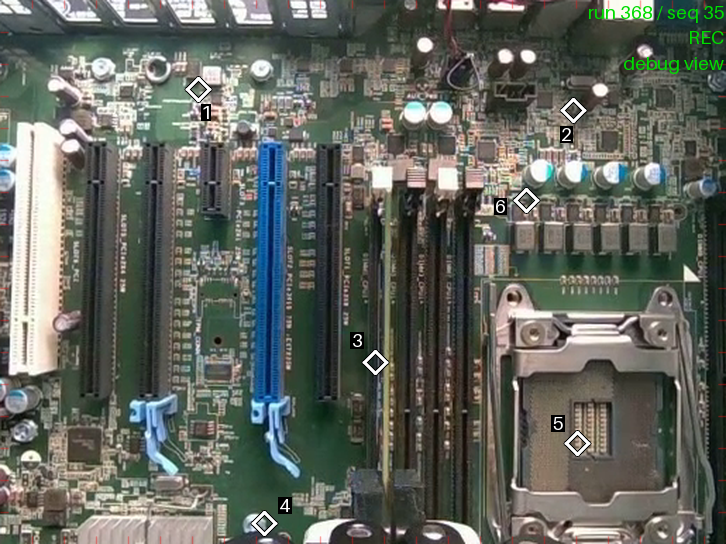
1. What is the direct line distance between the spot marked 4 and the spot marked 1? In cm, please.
16.0 cm
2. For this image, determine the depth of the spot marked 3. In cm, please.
20.0 cm
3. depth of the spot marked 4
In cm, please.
19.8 cm
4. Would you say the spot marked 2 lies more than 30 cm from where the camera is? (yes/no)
no
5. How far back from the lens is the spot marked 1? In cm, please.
20.4 cm
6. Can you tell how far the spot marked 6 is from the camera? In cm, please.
20.6 cm
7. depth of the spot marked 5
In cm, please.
20.0 cm
